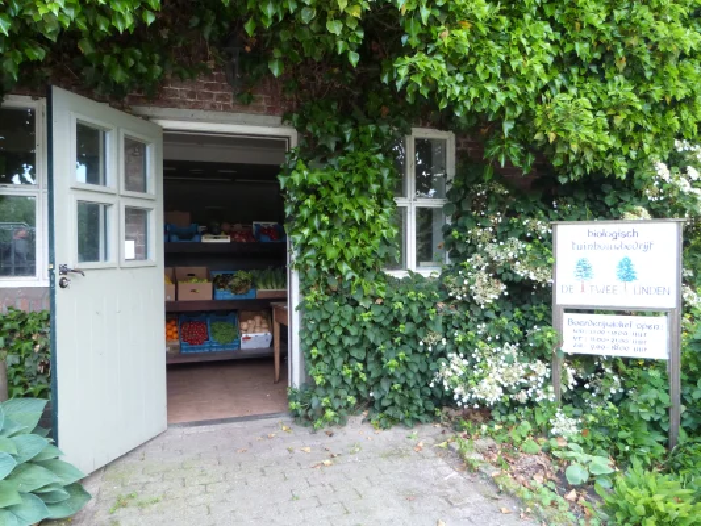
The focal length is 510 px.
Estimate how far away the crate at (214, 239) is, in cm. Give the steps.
Edges: (200, 238), (230, 238)
True span ≈ 30.5 cm
Apparent span = 230 - 200 = 30 px
Distance = focal length · true span / apparent span = 510 · 30.5 / 30 = 518.5 cm
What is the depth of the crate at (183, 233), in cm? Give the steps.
Edges: (165, 233), (200, 232)
True span ≈ 34.3 cm
Apparent span = √((200 - 165)² + (233 - 232)²) = 35 px
Distance = focal length · true span / apparent span = 510 · 34.3 / 35 = 499.8 cm
